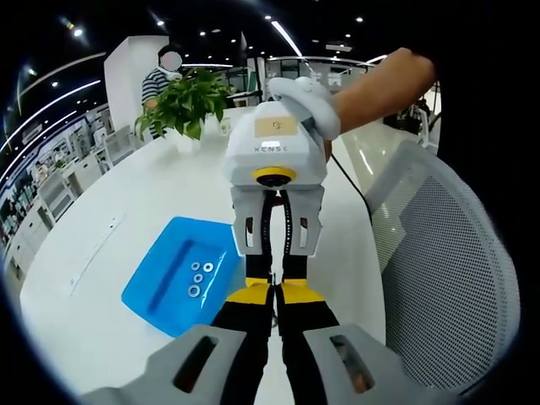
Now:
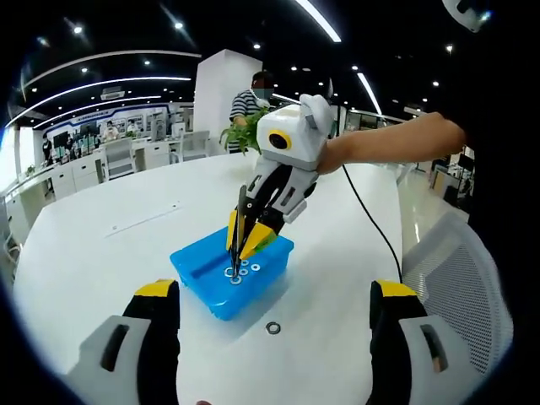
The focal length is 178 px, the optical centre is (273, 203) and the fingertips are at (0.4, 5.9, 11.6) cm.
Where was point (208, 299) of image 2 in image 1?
[174, 328]
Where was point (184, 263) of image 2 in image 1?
[138, 298]
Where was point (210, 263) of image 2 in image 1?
[164, 281]
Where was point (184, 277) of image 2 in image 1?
[142, 314]
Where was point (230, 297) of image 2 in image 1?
[196, 314]
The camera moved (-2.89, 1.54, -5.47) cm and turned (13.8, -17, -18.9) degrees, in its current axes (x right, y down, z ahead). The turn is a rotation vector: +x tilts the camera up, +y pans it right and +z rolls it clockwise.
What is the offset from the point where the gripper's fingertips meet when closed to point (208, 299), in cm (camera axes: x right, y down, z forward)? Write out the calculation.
In image 1: (174, 328)
Lens distortion: too large to triangulate
Depth ≈ 17.4 cm
Right of the camera ≈ -7.4 cm
Down from the camera ≈ 11.1 cm
Offset = (right, down, depth) - fingertips = (-7.4, 11.1, 17.4) - (0.4, 5.9, 11.6) = (-7.8, 5.2, 5.8) cm
If I closed now, would that point be between the fingertips? no
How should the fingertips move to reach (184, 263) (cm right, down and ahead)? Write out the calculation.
In image 1: (138, 298)
Lens distortion: significant, but it mostly cancels in the depth
With the camera's turn undone = (138, 298) rotated by (-13.8, 17, 18.9) degrees = (169, 295)
Shift in y = 295 - 263 = 32 px
Pixels from centre = 295 - 203 = 92 px
Depth = (focal length * move down - pixels from centre * move ahead) / shift = (178 * 1.54 - 92 * (-5.47)) / 32 = (274.12 - (-503.24)) / 32 = 777.36 / 32 = 24.3 cm
Right of the camera ≈ -14.0 cm
Down from the camera ≈ 9.5 cm
Offset = (right, down, depth) - fingertips = (-14.0, 9.5, 24.3) - (0.4, 5.9, 11.6) = (-14.4, 3.6, 12.7) cm
If I closed now, would that point be between the fingertips? no
